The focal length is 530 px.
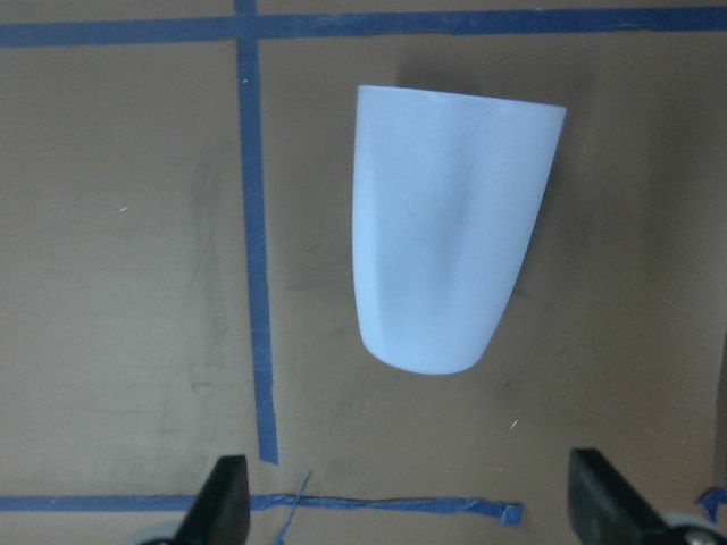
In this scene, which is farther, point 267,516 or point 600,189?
point 267,516

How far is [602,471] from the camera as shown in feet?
0.42

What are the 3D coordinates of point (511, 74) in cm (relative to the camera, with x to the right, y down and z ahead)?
(6.6, -9.1, 23.9)

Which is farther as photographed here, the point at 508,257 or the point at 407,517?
the point at 407,517

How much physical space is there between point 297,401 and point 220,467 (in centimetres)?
13.6

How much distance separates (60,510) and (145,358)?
104mm

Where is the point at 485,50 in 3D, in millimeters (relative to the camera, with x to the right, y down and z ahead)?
(54, -101, 237)

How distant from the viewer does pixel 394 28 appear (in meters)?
0.23

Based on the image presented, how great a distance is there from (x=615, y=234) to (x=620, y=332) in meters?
0.05

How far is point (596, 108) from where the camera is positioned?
0.792 ft

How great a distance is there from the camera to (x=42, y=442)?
280mm

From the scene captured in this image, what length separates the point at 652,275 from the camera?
257mm

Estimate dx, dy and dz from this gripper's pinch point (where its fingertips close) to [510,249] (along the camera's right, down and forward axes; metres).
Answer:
(0.044, -0.068, 0.045)

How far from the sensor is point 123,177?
25.0 centimetres

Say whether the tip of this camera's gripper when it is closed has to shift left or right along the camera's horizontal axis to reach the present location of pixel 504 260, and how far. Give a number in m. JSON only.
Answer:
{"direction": "right", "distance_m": 0.042}

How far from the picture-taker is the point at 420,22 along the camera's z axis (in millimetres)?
234

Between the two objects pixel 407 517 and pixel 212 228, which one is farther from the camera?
pixel 407 517

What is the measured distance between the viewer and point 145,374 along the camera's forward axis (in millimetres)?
271

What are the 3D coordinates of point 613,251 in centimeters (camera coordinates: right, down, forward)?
(12.0, -1.1, 25.5)

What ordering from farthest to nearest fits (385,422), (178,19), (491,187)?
(385,422) > (178,19) > (491,187)

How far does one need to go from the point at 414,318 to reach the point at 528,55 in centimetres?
13.2

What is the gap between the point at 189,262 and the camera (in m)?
0.26

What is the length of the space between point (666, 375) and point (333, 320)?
0.17m

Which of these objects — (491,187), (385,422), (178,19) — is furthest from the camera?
(385,422)

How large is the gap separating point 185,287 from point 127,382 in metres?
0.06

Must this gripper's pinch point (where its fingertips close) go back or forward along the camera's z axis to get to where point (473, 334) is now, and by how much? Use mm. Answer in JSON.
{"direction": "forward", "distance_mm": 51}

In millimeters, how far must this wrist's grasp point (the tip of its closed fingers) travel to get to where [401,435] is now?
119
